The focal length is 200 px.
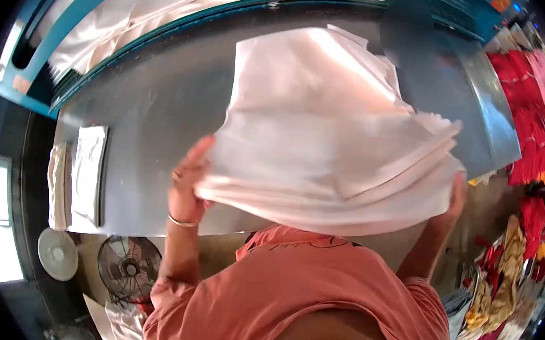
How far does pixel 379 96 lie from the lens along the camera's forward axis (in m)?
0.46

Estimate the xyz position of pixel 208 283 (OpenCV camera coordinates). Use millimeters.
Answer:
(-81, 144, 212)

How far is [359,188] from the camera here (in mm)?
269

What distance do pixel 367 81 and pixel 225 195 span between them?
48.8 cm

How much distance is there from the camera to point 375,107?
17.95 inches

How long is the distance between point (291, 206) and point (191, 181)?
0.14 m

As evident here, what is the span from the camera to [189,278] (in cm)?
29.9

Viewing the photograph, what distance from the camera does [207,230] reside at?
1.15 m

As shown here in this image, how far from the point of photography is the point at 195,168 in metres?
0.26

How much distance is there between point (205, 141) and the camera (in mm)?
272

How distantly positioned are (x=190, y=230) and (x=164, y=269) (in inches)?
3.94

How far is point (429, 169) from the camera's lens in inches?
9.35

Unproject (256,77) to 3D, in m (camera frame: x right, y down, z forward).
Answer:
(-0.046, -0.266, 0.526)

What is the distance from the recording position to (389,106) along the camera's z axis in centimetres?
44.9

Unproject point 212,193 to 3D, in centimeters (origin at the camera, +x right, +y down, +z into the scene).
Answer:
(-7.9, 3.1, 25.4)
